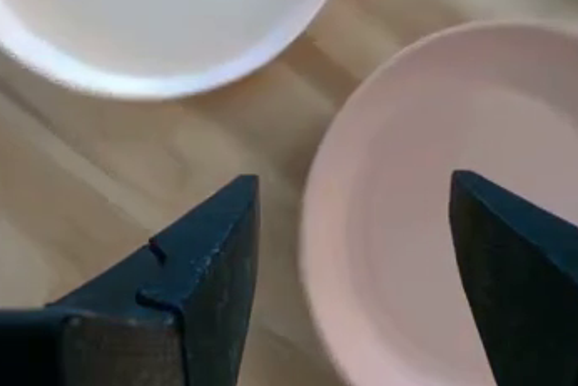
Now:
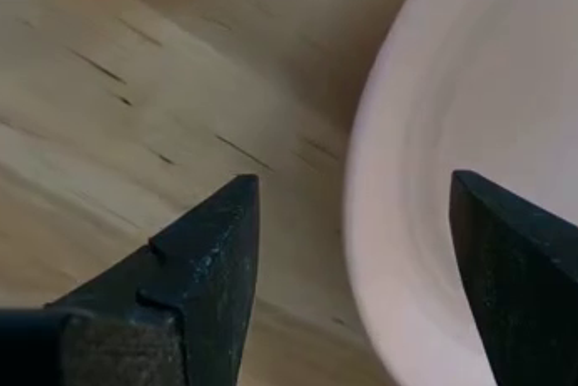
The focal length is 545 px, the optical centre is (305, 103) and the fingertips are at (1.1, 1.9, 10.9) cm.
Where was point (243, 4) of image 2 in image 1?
[257, 122]
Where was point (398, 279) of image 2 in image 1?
[347, 311]
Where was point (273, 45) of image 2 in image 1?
[269, 146]
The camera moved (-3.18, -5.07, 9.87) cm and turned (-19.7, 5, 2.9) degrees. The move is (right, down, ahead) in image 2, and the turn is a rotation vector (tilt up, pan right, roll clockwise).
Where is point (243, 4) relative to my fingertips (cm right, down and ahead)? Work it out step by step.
Match in image 1: (257, 122)
Lens distortion: small
With the camera's turn undone = (257, 122) rotated by (19.7, -5, -2.9) degrees = (201, -68)
Shift in y = -68 - 4 = -72 px
Pixels from centre = -68 - 103 = -171 px
Depth = (focal length * move down - pixels from centre * move ahead) / shift = (545 * (-5.07) - (-171) * 9.87) / (-72) = (-2763.15 - (-1687.77)) / (-72) = -1075.38 / (-72) = 14.9 cm
Right of the camera = (x - centre x) * depth / focal length = (243 - 305) * 14.9 / 545 = -1.7 cm
Down from the camera = (y - centre y) * depth / focal length = (4 - 103) * 14.9 / 545 = -2.7 cm
Offset = (right, down, depth) - fingertips = (-1.7, -2.7, 14.9) - (1.1, 1.9, 10.9) = (-2.8, -4.6, 4.0) cm
Would the fingertips close on that exact spot? no
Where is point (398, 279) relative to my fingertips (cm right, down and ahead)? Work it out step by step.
Match in image 1: (347, 311)
Lens distortion: small
With the camera's turn undone = (347, 311) rotated by (19.7, -5, -2.9) degrees = (303, 113)
Shift in y = 113 - 279 = -166 px
Pixels from centre = 113 - 103 = 10 px
Depth = (focal length * move down - pixels from centre * move ahead) / shift = (545 * (-5.07) - 10 * 9.87) / (-166) = (-2763.15 - 98.7) / (-166) = -2861.85 / (-166) = 17.2 cm
Right of the camera = (x - centre x) * depth / focal length = (398 - 305) * 17.2 / 545 = 2.9 cm
Down from the camera = (y - centre y) * depth / focal length = (279 - 103) * 17.2 / 545 = 5.6 cm
Offset = (right, down, depth) - fingertips = (2.9, 5.6, 17.2) - (1.1, 1.9, 10.9) = (1.8, 3.7, 6.3) cm
Would the fingertips close on that exact spot? no
